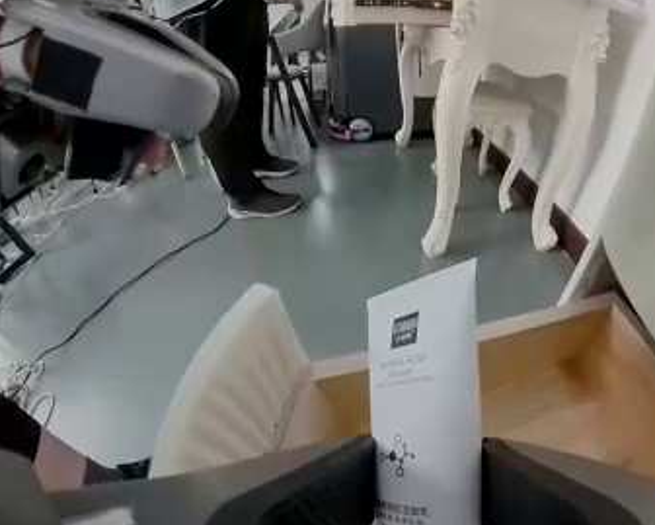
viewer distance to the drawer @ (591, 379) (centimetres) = 19.9
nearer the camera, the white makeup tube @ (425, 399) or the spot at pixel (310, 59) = white makeup tube @ (425, 399)
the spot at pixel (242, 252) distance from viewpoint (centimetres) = 114.6
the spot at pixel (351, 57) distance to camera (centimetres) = 148.5
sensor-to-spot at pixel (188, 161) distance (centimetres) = 199.6
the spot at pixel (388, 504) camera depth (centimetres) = 7.6
